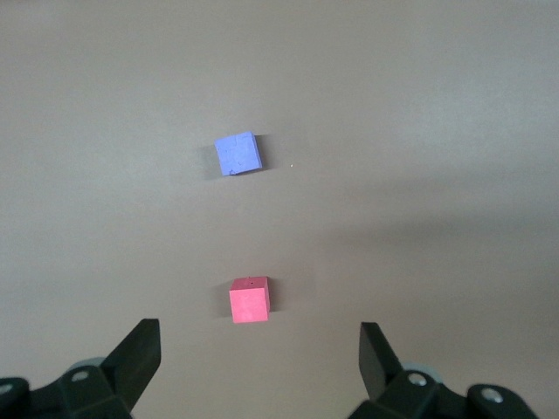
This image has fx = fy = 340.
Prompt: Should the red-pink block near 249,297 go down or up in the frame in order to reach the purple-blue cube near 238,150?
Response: up

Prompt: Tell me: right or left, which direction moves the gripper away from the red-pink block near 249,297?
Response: right

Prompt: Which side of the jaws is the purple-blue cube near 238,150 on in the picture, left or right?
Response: left

